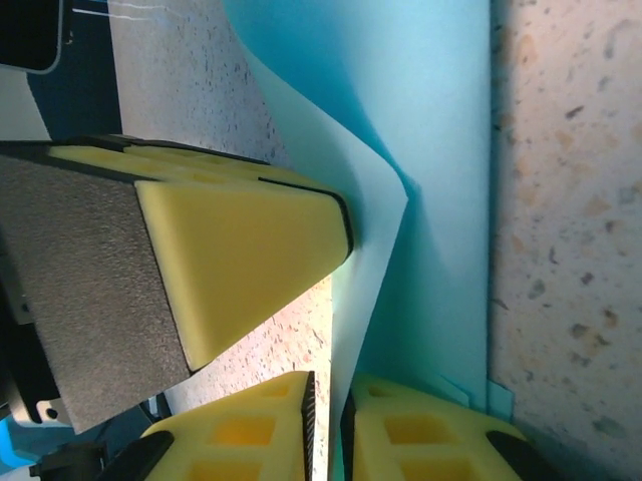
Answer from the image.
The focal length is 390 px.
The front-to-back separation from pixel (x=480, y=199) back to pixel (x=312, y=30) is 33 millimeters.
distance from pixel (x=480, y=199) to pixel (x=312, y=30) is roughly 64 millimeters
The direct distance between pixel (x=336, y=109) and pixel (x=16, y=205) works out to 67 millimeters.
